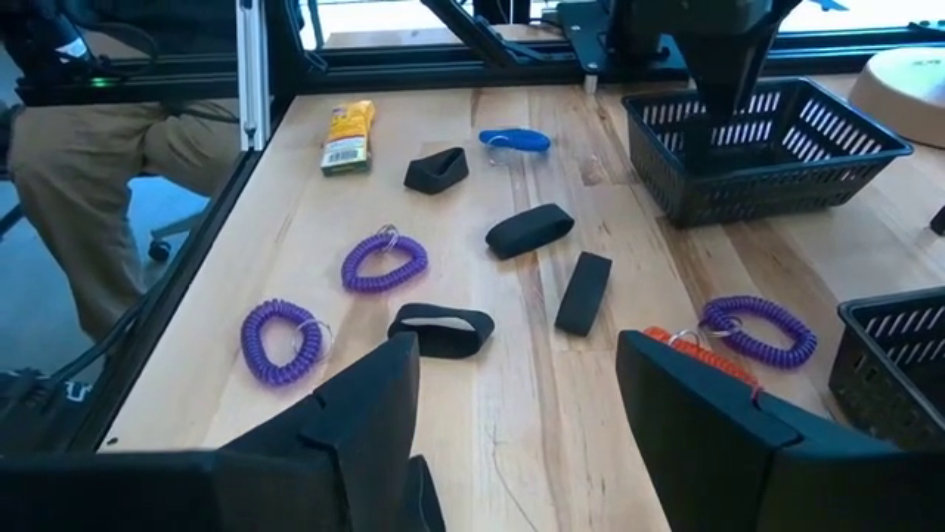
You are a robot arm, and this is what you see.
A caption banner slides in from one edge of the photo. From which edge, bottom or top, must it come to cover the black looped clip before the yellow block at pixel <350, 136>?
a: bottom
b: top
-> a: bottom
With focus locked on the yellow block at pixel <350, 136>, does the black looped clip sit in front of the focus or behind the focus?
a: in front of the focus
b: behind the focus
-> a: in front of the focus
